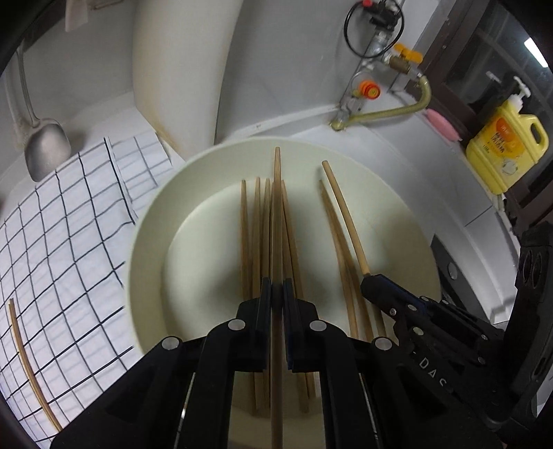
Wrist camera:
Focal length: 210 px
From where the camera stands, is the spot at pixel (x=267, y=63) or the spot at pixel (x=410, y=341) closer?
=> Of the spot at pixel (x=267, y=63) and the spot at pixel (x=410, y=341), the one in front from the camera's view is the spot at pixel (x=410, y=341).
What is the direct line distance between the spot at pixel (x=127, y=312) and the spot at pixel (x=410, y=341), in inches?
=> The 3D distance between the spot at pixel (x=127, y=312) and the spot at pixel (x=410, y=341) comes to 6.5 inches.
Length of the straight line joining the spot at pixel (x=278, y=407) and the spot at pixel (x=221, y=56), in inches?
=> The distance separating the spot at pixel (x=278, y=407) and the spot at pixel (x=221, y=56) is roughly 10.2 inches.
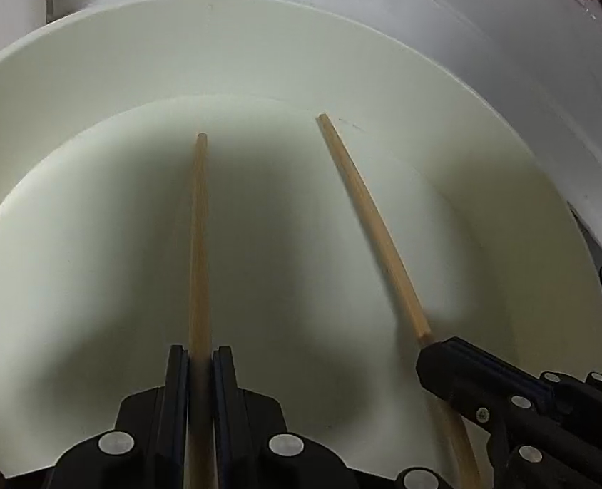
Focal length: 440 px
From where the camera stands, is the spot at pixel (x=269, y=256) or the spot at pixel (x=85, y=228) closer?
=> Of the spot at pixel (x=269, y=256) and the spot at pixel (x=85, y=228), the one in front from the camera's view is the spot at pixel (x=85, y=228).
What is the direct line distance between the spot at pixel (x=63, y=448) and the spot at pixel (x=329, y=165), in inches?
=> The 3D distance between the spot at pixel (x=63, y=448) and the spot at pixel (x=329, y=165) comes to 6.8 inches.
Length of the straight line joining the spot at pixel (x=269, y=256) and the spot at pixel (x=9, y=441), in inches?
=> The distance separating the spot at pixel (x=269, y=256) and the spot at pixel (x=9, y=441) is roughly 4.9 inches.
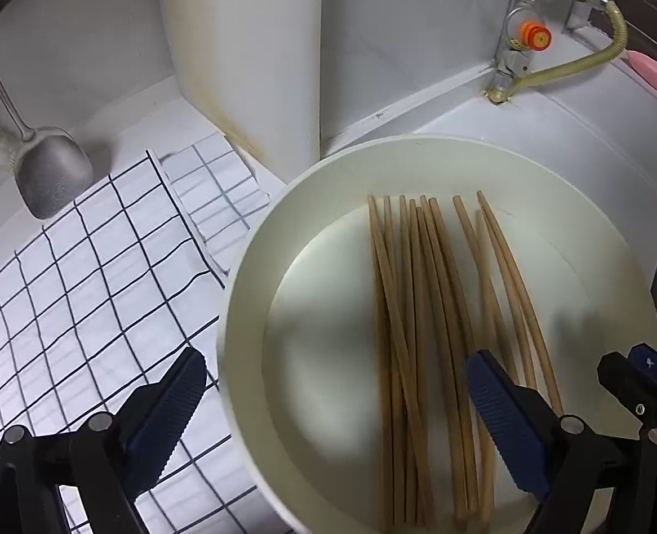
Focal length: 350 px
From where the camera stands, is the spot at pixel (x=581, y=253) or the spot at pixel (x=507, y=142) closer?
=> Of the spot at pixel (x=581, y=253) and the spot at pixel (x=507, y=142), the one in front from the camera's view is the spot at pixel (x=581, y=253).
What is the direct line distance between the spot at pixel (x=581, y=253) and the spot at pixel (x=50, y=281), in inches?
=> The 3D distance between the spot at pixel (x=581, y=253) and the spot at pixel (x=50, y=281) comes to 19.4 inches.
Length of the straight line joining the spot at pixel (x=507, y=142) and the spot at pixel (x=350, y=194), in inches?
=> The distance separating the spot at pixel (x=507, y=142) and the spot at pixel (x=350, y=194) is roughly 9.8 inches.
